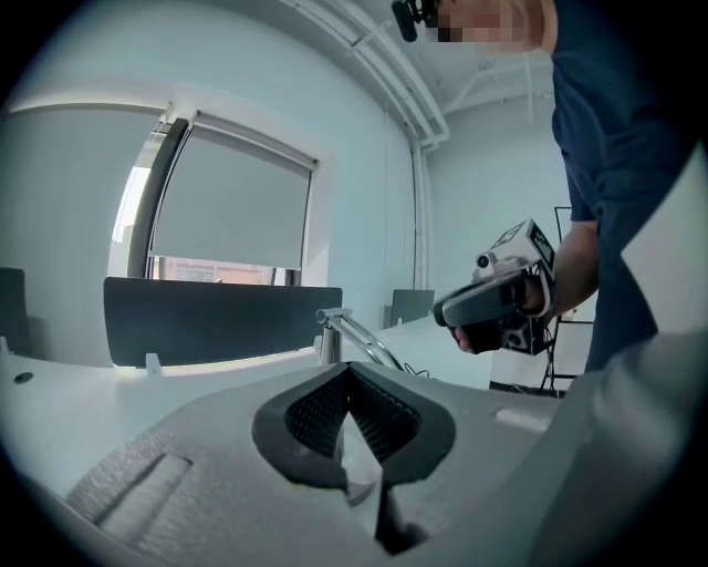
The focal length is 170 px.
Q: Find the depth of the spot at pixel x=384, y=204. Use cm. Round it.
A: About 118cm
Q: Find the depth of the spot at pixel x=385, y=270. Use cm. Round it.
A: About 117cm
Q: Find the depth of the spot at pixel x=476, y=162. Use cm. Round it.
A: About 140cm
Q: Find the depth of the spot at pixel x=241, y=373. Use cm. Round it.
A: About 42cm
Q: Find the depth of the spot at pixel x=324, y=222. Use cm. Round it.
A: About 82cm
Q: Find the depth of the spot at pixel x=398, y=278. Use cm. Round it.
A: About 133cm
